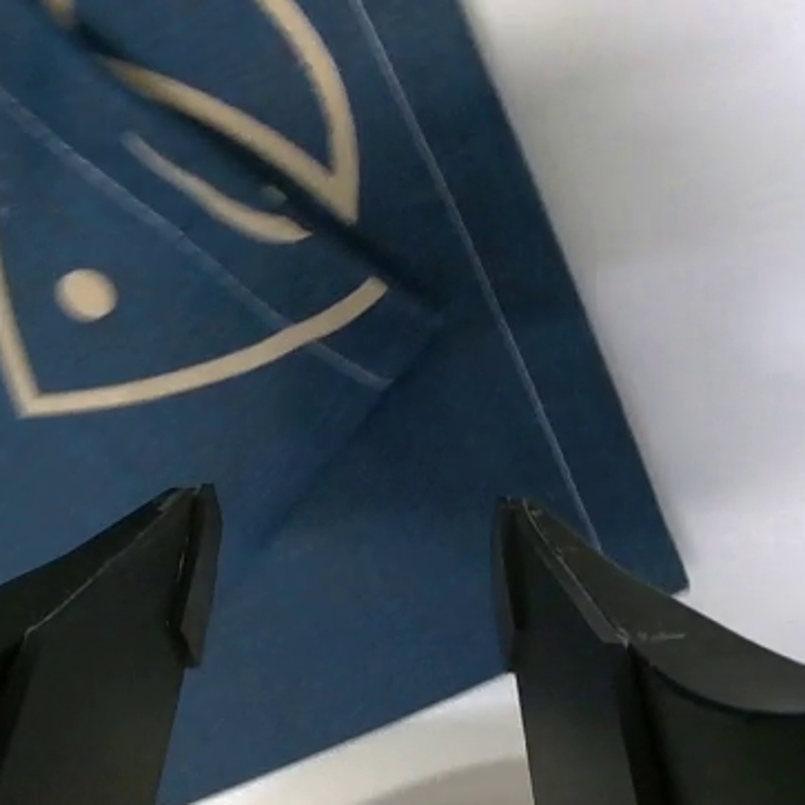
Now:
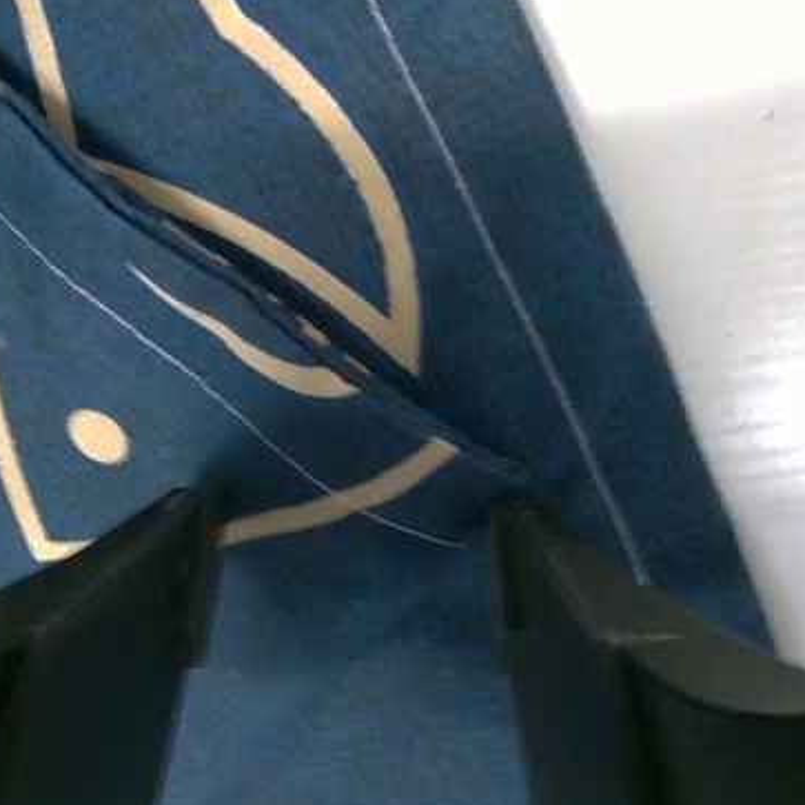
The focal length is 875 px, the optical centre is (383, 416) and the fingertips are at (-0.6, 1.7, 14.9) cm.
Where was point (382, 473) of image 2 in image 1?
[330, 307]
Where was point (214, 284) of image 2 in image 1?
[197, 152]
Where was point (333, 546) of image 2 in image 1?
[297, 369]
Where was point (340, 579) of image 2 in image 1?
[301, 399]
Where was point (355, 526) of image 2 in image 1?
[309, 354]
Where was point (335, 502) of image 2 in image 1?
[292, 333]
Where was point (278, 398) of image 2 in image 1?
[244, 244]
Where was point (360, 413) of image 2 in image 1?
[312, 255]
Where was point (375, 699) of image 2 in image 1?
[324, 519]
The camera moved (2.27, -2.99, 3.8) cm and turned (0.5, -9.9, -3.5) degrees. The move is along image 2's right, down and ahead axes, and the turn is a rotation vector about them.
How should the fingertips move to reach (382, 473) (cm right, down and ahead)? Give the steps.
Match in image 1: (330, 307)
Lens distortion: small
Without the rotation = (330, 307) rotated by (-0.5, 9.9, 3.5) degrees = (488, 316)
Parallax in y = 316 - 473 = -157 px
Pixels from centre = 316 - 416 = -100 px
Depth = (focal length * move down - pixels from centre * move ahead) / parallax = (875 * (-2.99) - (-100) * 3.8) / (-157) = (-2616.25 - (-380)) / (-157) = -2236.25 / (-157) = 14.2 cm
Right of the camera = (x - centre x) * depth / focal length = (382 - 383) * 14.2 / 875 = 0.0 cm
Down from the camera = (y - centre y) * depth / focal length = (473 - 416) * 14.2 / 875 = 0.9 cm
From the fingertips = (right, down, depth) - fingertips = (0.0, 0.9, 14.2) - (-0.6, 1.7, 14.9) = (0.6, -0.8, -0.7) cm
Between the fingers? yes
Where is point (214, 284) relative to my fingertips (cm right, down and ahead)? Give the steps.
Match in image 1: (197, 152)
Lens distortion: small
Without the rotation = (197, 152) rotated by (-0.5, 9.9, 3.5) degrees = (367, 159)
Parallax in x = 367 - 214 = 153 px
Pixels from centre = 367 - 383 = -16 px
Depth = (focal length * move right - pixels from centre * move ahead) / parallax = (875 * 2.27 - (-16) * 3.8) / 153 = (1986.25 - (-60.8)) / 153 = 2047.05 / 153 = 13.4 cm
Right of the camera = (x - centre x) * depth / focal length = (214 - 383) * 13.4 / 875 = -2.6 cm
Down from the camera = (y - centre y) * depth / focal length = (284 - 416) * 13.4 / 875 = -2.0 cm
From the fingertips = (right, down, depth) - fingertips = (-2.6, -2.0, 13.4) - (-0.6, 1.7, 14.9) = (-2.0, -3.7, -1.5) cm
Between the fingers? no
